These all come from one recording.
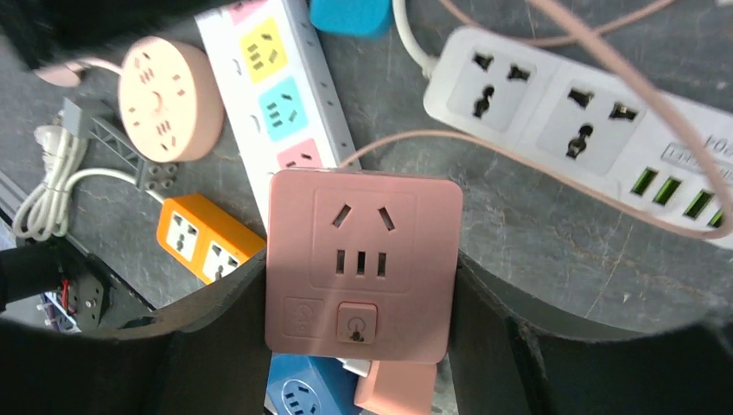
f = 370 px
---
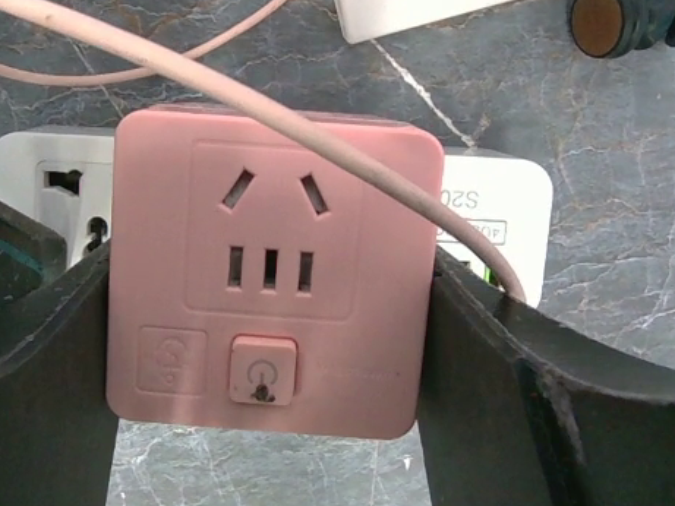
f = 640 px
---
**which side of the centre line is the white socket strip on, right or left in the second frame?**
left

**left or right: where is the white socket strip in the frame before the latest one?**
right

